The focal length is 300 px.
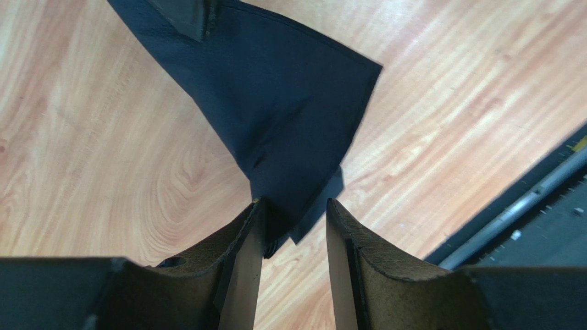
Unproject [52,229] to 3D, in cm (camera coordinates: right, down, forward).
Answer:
(-16.0, 4.0, 19.2)

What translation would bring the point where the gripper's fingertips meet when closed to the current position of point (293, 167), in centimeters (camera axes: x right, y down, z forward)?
(-0.1, -1.9, 0.9)

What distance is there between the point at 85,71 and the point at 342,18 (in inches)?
5.20

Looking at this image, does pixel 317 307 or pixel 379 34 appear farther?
pixel 317 307

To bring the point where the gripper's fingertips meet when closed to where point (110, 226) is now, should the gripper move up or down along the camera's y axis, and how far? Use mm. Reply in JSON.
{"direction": "down", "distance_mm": 19}

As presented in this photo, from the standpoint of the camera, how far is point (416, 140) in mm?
179

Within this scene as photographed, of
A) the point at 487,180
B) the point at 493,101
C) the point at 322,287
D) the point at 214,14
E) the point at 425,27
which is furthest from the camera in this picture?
the point at 322,287

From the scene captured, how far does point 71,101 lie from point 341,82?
14.3 centimetres

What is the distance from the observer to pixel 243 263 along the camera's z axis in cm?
8.1

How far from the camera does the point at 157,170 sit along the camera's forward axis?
0.177m

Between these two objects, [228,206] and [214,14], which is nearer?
[214,14]

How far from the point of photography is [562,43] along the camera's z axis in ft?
0.520

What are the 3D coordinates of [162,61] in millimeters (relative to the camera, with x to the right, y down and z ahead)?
(-66, -52, 143)

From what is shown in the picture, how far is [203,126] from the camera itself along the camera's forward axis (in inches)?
6.56

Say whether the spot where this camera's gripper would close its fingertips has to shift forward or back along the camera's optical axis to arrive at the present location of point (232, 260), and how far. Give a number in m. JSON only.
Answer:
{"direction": "back", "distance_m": 0.076}

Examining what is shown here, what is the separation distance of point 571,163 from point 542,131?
3.8 cm

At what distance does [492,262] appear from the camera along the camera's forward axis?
22.9cm

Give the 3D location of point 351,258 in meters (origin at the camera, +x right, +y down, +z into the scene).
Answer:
(0.014, 0.024, 0.078)

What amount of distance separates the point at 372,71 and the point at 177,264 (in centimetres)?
13.4

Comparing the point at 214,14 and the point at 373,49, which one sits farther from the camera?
the point at 373,49

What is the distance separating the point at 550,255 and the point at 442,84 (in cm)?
17.4

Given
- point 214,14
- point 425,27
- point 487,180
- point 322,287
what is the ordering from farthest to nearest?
point 322,287 > point 487,180 > point 425,27 > point 214,14

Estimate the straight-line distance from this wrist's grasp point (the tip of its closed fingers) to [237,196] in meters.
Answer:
0.055

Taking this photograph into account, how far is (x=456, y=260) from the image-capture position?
23.1cm

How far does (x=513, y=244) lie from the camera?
8.76 inches

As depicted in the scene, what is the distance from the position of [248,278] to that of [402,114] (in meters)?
0.129

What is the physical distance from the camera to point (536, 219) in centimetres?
21.4
